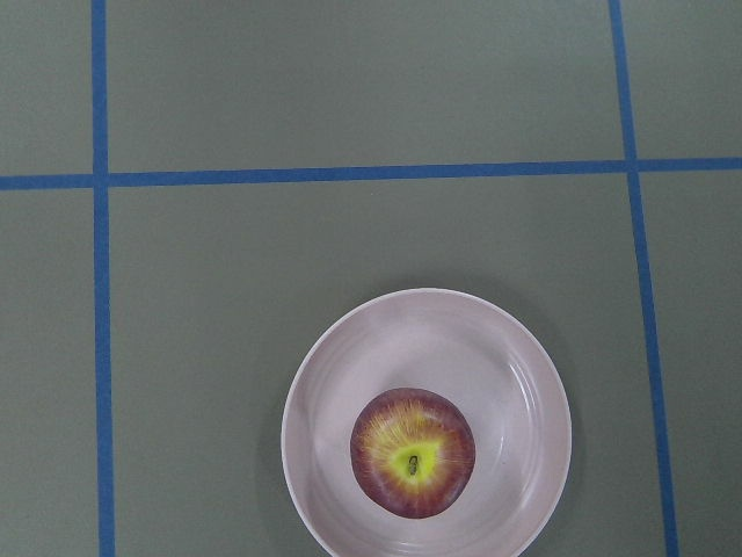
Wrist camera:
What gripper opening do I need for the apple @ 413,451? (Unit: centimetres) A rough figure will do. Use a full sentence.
The apple @ 413,451 is roughly 8 centimetres across.
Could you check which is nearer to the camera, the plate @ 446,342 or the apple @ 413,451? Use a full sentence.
In the depth comparison of the plate @ 446,342 and the apple @ 413,451, the closer one is the apple.
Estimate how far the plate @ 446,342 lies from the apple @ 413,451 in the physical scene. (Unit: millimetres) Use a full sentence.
A string stretched from the apple @ 413,451 to the plate @ 446,342 would measure 99 millimetres.
